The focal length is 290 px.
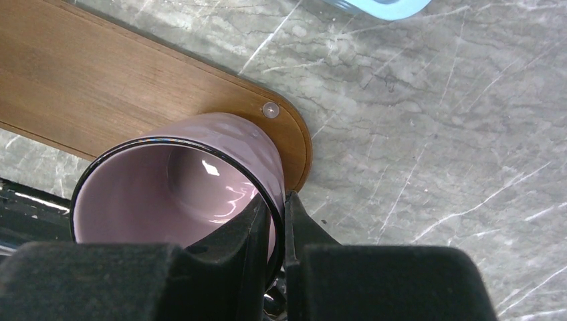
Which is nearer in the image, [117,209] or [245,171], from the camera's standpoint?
[245,171]

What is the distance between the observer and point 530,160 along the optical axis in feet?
0.795

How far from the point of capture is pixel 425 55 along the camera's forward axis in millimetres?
212

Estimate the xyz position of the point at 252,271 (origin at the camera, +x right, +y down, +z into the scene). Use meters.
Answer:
(-0.011, 0.033, 0.085)

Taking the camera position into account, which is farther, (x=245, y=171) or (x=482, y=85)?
(x=482, y=85)

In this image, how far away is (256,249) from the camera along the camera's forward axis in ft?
0.302

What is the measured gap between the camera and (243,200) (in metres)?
0.183

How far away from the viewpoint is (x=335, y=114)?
8.99 inches

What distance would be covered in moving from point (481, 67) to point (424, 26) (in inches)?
2.19

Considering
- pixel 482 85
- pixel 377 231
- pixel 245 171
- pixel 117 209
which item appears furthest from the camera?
pixel 377 231

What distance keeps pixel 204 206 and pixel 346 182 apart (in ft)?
0.406

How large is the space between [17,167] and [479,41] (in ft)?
1.265

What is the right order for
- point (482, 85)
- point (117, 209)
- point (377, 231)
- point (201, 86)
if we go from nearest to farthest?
point (117, 209), point (201, 86), point (482, 85), point (377, 231)

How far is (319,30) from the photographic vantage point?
0.206m

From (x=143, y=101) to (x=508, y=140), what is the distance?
11.22 inches

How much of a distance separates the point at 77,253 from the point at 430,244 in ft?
0.976

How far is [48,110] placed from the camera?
0.203 meters

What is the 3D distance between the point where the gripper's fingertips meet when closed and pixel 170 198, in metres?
0.069

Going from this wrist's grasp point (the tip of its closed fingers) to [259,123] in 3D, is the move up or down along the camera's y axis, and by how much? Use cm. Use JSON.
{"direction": "up", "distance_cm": 4.4}

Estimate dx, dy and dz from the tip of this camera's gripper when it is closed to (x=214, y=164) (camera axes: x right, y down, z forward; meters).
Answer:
(-0.042, -0.015, 0.037)

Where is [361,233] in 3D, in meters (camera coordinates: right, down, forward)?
(0.067, 0.069, 0.269)

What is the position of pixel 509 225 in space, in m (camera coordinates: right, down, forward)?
(0.204, 0.062, 0.266)

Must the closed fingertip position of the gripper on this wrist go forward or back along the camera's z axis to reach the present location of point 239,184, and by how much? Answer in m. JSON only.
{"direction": "forward", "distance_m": 0.036}

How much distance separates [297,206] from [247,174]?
2.4cm

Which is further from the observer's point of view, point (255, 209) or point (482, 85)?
point (482, 85)

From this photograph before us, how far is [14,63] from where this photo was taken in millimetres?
192

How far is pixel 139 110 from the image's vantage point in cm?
20.3
